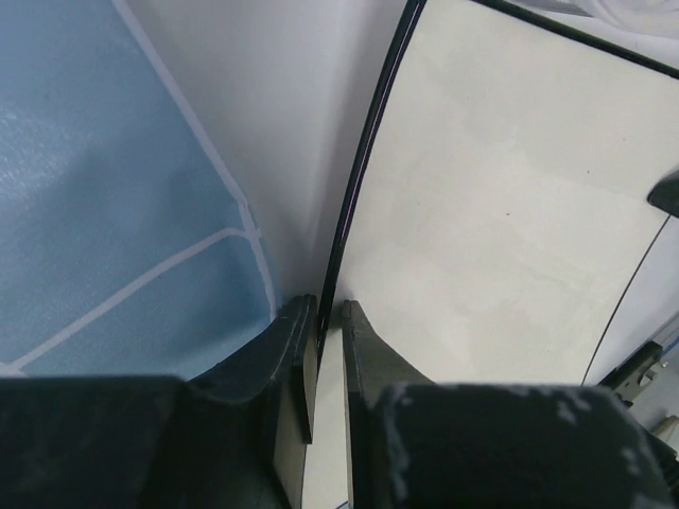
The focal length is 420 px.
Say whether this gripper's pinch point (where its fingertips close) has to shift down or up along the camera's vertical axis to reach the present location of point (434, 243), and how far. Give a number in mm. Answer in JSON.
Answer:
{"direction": "up", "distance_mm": 22}

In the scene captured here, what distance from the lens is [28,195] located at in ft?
0.312

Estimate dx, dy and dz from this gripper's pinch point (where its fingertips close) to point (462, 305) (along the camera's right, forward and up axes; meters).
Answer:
(0.060, 0.044, -0.006)

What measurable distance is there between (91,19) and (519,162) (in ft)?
0.474

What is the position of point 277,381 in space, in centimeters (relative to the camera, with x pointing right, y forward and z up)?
(-1.2, 7.5, -2.2)

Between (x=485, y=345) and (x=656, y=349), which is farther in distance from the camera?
(x=656, y=349)

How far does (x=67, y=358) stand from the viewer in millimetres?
115

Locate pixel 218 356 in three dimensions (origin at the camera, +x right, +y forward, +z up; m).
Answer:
(-0.042, 0.140, -0.033)

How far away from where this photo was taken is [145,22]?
0.091 m

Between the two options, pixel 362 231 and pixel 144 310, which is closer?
pixel 144 310

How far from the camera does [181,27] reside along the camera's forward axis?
3.71 inches

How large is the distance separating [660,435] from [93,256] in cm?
69.4

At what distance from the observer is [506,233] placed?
182 millimetres

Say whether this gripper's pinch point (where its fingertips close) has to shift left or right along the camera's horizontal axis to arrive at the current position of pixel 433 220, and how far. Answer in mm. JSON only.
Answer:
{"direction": "right", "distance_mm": 38}

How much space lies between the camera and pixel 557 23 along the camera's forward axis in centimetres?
14.2

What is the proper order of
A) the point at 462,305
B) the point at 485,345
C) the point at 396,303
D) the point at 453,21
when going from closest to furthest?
1. the point at 453,21
2. the point at 396,303
3. the point at 462,305
4. the point at 485,345

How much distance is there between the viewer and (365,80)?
12.1 cm

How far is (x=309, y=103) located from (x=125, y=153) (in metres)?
0.050

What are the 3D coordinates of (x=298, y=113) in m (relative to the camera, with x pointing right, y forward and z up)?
(-0.013, 0.117, 0.041)

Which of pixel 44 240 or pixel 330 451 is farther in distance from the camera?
pixel 330 451

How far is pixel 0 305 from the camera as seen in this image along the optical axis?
0.103m

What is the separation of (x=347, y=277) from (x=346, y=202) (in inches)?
1.12

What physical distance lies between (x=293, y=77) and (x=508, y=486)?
108mm

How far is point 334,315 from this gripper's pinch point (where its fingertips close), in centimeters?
0.7

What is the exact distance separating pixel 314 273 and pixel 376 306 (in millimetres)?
33

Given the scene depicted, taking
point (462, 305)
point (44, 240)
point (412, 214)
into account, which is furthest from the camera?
point (462, 305)

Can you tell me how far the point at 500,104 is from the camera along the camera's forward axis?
0.144 metres
